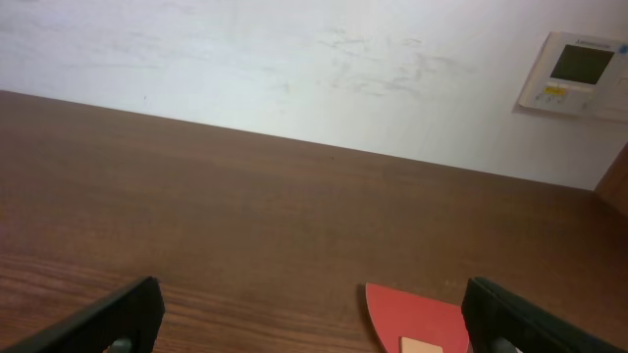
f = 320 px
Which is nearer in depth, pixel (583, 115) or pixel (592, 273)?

pixel (592, 273)

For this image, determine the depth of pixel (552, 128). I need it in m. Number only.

0.606

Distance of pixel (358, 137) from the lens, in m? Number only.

0.636

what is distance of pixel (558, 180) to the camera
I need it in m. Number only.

0.651

